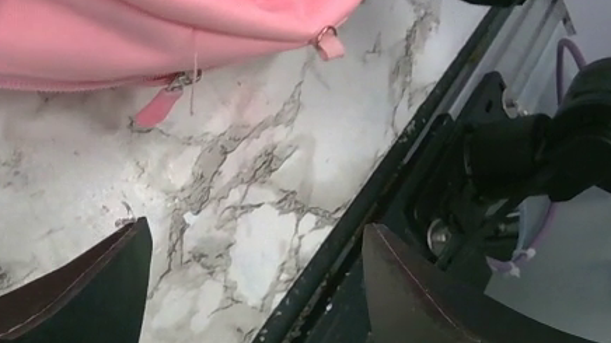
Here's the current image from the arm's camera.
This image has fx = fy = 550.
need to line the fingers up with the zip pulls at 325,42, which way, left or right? I'd say right.
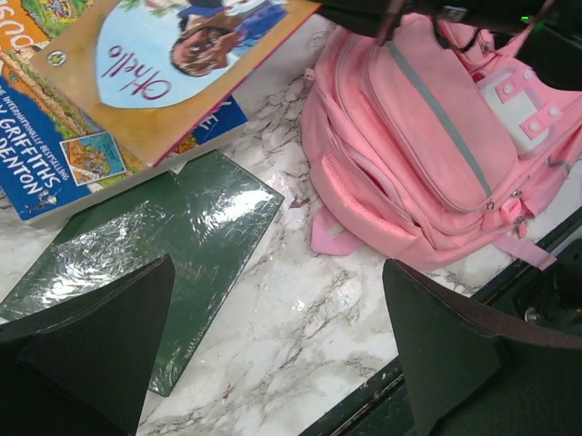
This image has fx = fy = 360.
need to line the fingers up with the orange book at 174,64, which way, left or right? I'd say left.
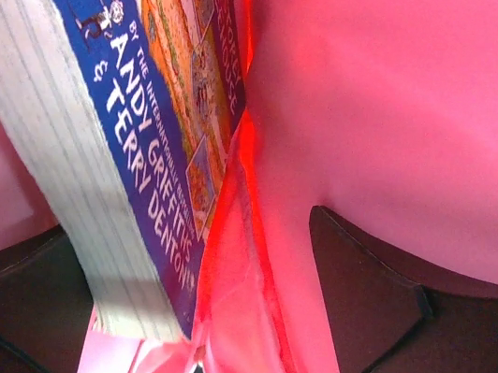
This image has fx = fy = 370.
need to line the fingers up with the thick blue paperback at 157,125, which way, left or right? I'd say left.
